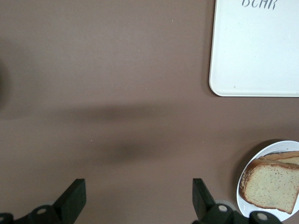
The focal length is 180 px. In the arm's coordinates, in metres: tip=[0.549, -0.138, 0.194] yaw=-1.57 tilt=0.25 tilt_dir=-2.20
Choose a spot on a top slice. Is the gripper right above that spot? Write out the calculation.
Top slice: pixel (271, 184)
Going straight down, the gripper lands at: (125, 123)
Gap right in the image: about 0.307 m
Gap up in the image: about -0.147 m
Image right, in the arm's axes = (cos(yaw), sin(yaw)) = (cos(-1.57), sin(-1.57)) = (0.001, -1.000)
Image up, in the arm's axes = (-sin(yaw), cos(yaw)) = (1.000, 0.001)
Move = gap right * image right + gap up * image up = 0.307 * (0.001, -1.000) + (-0.147) * (1.000, 0.001) = (-0.147, -0.307) m
Target = tip + move = (0.549, -0.138) + (-0.147, -0.307) = (0.402, -0.445) m
Length of the move = sqrt((-0.147)^2 + (-0.307)^2) = 0.340 m
Lined up (within 0.02 m)? 0.340 >= 0.02, so no
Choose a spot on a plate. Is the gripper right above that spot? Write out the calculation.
Plate: pixel (261, 155)
Going straight down, the gripper lands at: (125, 123)
Gap right in the image: about 0.304 m
Gap up in the image: about -0.092 m
Image right, in the arm's axes = (cos(yaw), sin(yaw)) = (cos(-1.57), sin(-1.57)) = (0.001, -1.000)
Image up, in the arm's axes = (-sin(yaw), cos(yaw)) = (1.000, 0.001)
Move = gap right * image right + gap up * image up = 0.304 * (0.001, -1.000) + (-0.092) * (1.000, 0.001) = (-0.092, -0.304) m
Target = tip + move = (0.549, -0.138) + (-0.092, -0.304) = (0.457, -0.442) m
Length of the move = sqrt((-0.092)^2 + (-0.304)^2) = 0.318 m
Lined up (within 0.02 m)? 0.318 >= 0.02, so no
